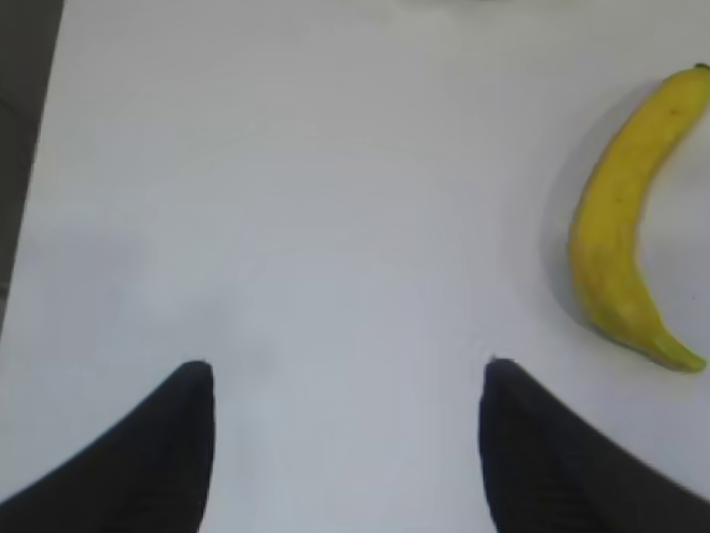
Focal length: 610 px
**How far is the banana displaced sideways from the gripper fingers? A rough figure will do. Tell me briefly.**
Maybe 15 centimeters right.

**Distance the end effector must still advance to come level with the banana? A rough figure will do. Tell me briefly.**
Estimated 21 centimeters.

